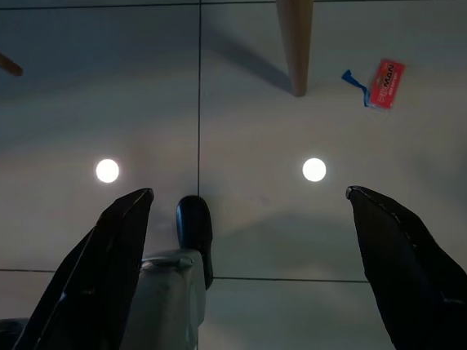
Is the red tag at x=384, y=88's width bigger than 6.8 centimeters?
no
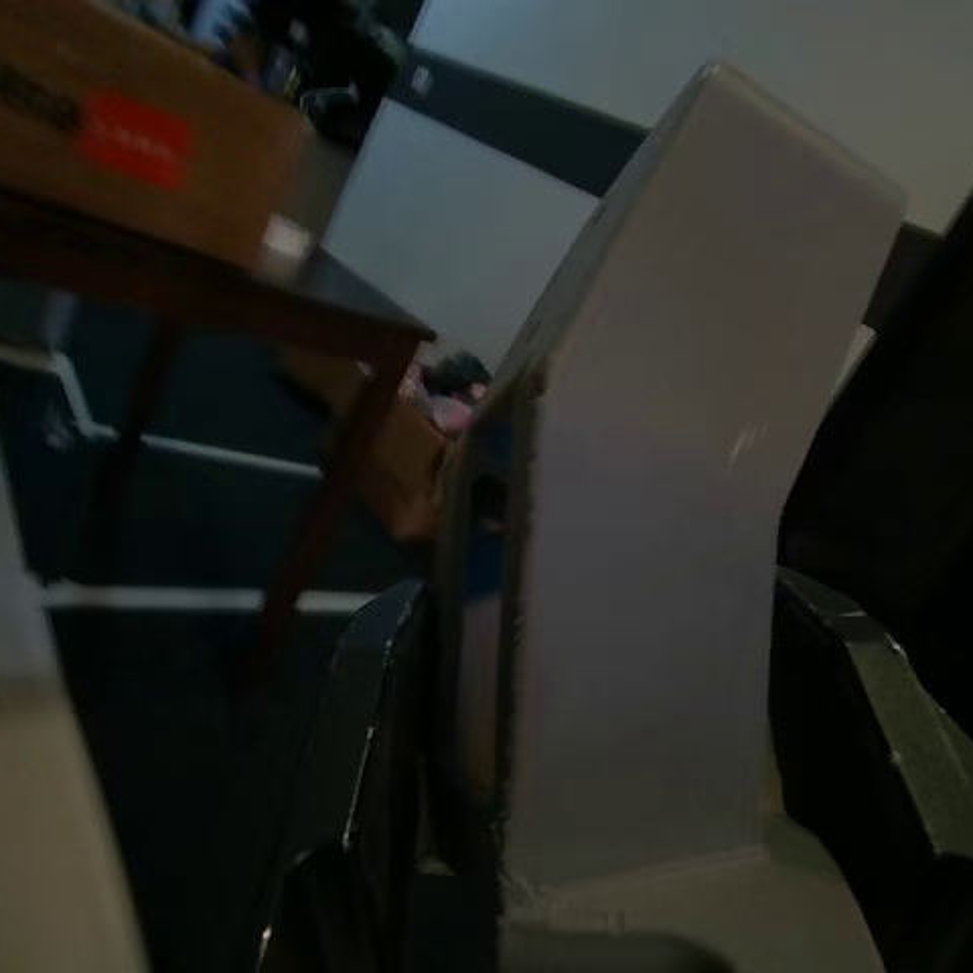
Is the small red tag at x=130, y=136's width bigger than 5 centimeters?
yes
